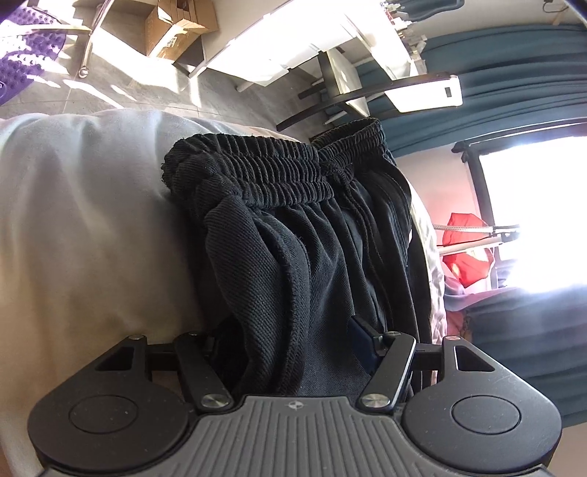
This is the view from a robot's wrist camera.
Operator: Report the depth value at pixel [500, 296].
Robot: 1306 millimeters
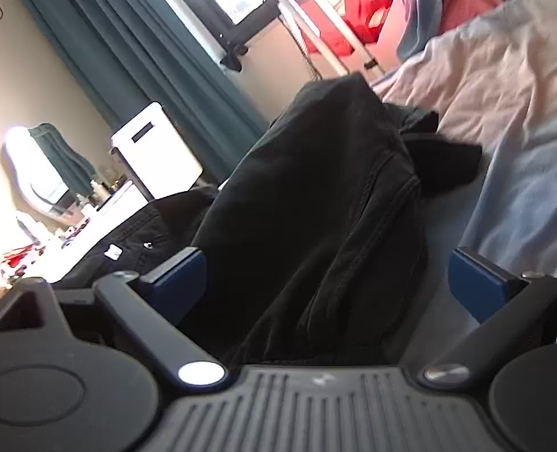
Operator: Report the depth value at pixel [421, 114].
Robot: 454 millimeters
